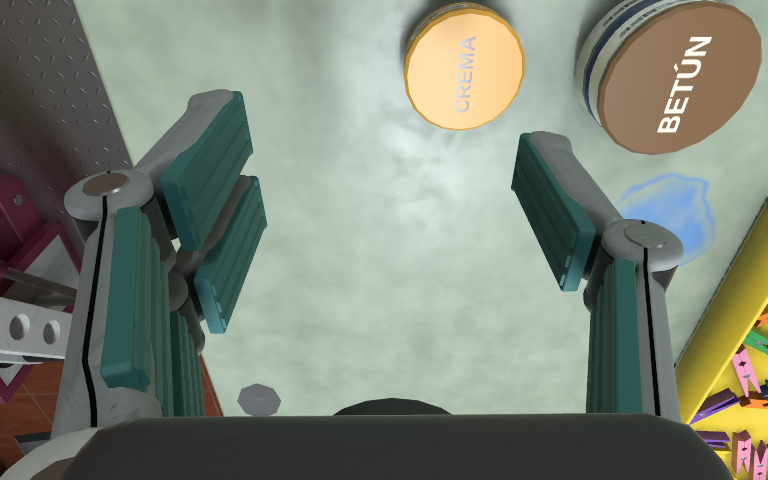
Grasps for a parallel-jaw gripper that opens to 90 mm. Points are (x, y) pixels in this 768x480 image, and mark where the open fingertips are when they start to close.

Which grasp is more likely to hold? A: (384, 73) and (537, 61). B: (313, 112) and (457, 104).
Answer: A

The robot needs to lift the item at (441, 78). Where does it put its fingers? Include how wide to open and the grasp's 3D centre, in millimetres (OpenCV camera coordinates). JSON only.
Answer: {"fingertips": [[390, 100], [534, 24]], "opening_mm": 84, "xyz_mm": [40, -95, 259]}

